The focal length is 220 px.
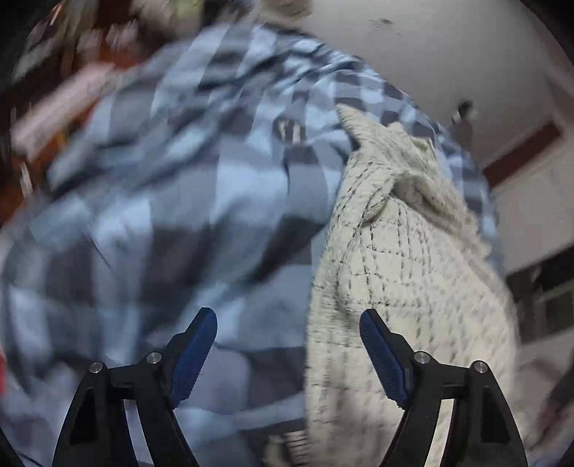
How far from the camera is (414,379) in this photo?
0.057 metres

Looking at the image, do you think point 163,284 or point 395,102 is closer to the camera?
point 163,284

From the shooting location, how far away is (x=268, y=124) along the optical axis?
36.4 centimetres

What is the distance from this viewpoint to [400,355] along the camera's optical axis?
2.70 inches

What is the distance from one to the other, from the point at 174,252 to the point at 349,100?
0.529 meters

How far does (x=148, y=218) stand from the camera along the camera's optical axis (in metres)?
0.189

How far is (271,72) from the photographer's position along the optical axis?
47.0cm

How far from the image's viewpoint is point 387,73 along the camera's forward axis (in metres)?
1.806

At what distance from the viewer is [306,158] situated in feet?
0.863

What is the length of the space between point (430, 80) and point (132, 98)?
273.9 centimetres

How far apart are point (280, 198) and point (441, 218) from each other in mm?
256

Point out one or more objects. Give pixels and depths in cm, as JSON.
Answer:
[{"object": "duvet", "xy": [169, 200], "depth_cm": 20.1}]

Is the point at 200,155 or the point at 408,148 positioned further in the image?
the point at 408,148

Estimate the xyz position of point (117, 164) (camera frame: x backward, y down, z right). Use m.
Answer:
(-0.219, -0.093, -0.216)

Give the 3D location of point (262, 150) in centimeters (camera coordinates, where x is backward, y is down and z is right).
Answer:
(-27.3, -10.6, -3.1)

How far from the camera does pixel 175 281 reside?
0.195 meters

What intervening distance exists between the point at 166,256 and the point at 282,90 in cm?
46.0
